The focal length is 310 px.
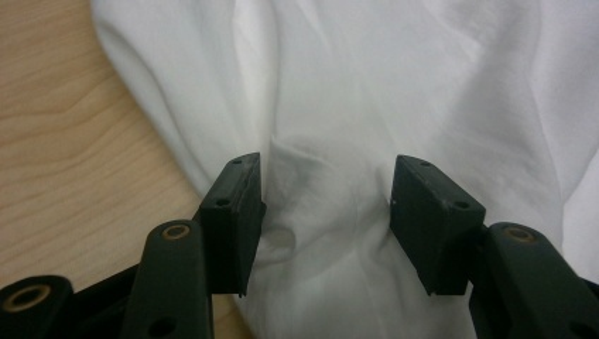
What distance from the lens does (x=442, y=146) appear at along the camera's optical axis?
4.50 inches

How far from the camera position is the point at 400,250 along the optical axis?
9.3cm

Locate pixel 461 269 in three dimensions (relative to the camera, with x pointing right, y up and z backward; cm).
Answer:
(3.8, -2.3, -7.2)

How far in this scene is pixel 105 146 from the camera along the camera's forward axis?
127 millimetres

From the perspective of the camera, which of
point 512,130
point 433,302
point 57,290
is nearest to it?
point 57,290

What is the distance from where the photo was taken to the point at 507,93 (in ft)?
0.395

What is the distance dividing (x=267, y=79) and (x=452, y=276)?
0.090 metres

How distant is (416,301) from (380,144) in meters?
0.053

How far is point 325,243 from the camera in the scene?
0.093 metres

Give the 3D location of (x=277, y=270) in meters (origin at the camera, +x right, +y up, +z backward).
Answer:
(-0.006, -0.029, -0.089)

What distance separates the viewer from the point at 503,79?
0.412 feet

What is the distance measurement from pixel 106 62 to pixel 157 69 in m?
0.051

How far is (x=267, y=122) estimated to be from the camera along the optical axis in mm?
109

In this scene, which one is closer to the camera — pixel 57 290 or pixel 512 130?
pixel 57 290

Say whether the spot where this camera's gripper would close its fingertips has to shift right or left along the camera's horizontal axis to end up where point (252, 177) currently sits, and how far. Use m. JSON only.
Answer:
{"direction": "left", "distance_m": 0.023}

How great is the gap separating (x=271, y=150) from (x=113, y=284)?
0.191 ft

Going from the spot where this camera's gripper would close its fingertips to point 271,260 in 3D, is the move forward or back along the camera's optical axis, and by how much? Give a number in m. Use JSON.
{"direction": "back", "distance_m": 0.024}

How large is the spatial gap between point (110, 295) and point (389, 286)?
0.228 ft

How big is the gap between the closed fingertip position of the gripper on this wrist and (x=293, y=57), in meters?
0.055

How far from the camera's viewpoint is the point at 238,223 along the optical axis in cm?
7.1

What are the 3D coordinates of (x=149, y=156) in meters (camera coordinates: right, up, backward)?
(-0.062, 0.006, -0.125)

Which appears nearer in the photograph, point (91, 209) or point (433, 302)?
point (433, 302)

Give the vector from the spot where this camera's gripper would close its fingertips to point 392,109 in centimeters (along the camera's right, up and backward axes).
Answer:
(2.7, 3.1, -0.7)

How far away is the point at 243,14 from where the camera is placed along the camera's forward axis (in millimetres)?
139

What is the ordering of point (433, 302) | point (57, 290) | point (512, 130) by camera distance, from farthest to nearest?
point (512, 130) → point (433, 302) → point (57, 290)

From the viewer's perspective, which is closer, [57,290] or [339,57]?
[57,290]

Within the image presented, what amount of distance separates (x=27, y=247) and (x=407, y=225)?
131 millimetres
